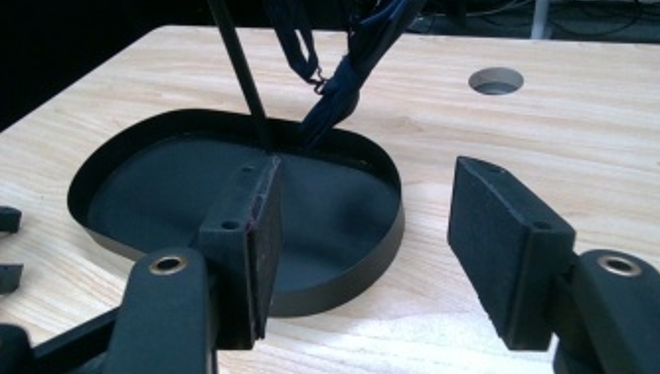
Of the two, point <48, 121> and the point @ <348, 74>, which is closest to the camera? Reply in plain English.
Checking point <48, 121> against the point @ <348, 74>, the one with less depth is the point @ <348, 74>.
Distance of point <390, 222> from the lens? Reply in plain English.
The image puts point <390, 222> at a depth of 30.5 cm.
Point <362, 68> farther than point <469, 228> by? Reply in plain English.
The depth gap between point <469, 228> and the farther point <362, 68> is 15.4 cm.
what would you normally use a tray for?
it's normally used to hold or carry things and keep them in one place.
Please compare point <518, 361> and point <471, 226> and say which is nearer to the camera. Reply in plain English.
Between point <518, 361> and point <471, 226>, the one closer to the camera is point <471, 226>.
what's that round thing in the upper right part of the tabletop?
it looks like a round hole cut through the table.
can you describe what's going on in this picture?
a black gripper with two open jaws is over a light wood-grain table. in front of it there's a dark, low-sided tray with rounded ends, and a thin dark rod and some dark blue fabric come down into it from above.
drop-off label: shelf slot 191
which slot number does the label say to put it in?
it says slot 191.
